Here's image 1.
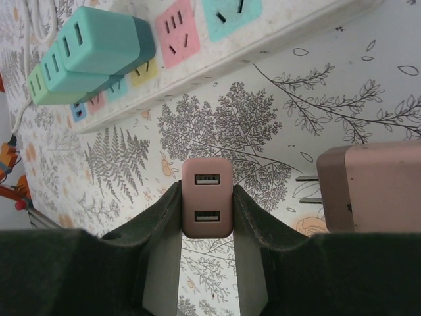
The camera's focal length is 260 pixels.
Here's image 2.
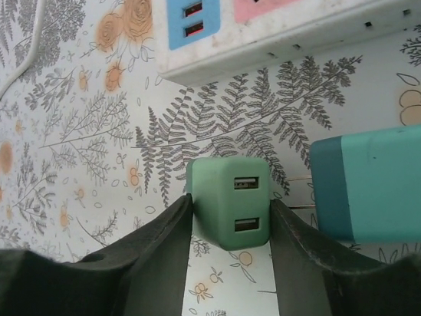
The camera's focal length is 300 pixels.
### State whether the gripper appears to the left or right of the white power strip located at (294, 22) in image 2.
left

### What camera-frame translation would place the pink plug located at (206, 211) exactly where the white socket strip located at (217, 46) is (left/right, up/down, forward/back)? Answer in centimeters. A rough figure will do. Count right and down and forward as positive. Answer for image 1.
+1, -9, +1

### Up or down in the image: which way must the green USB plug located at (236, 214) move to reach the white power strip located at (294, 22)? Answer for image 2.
up

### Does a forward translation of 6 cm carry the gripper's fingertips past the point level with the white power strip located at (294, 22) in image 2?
yep

